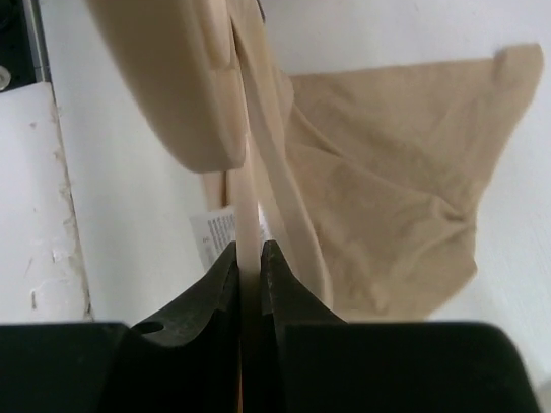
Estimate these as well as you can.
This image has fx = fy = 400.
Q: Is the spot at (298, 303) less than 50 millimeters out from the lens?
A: No.
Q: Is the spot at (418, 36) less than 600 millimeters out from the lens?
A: Yes.
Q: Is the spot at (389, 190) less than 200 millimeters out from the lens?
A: No.
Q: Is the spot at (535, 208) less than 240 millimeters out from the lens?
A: No.
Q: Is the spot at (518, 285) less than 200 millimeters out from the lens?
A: No.
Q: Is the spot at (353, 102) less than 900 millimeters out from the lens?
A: Yes.
